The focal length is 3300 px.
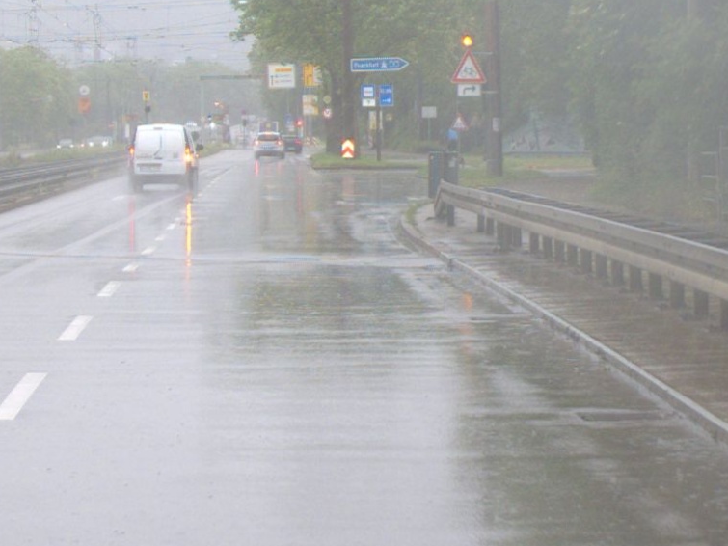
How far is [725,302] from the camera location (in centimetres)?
2339

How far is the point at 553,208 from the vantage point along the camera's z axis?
3377cm

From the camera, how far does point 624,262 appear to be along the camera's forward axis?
99.1 ft

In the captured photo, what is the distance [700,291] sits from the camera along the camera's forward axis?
24693 millimetres

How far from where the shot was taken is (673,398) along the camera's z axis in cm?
1909
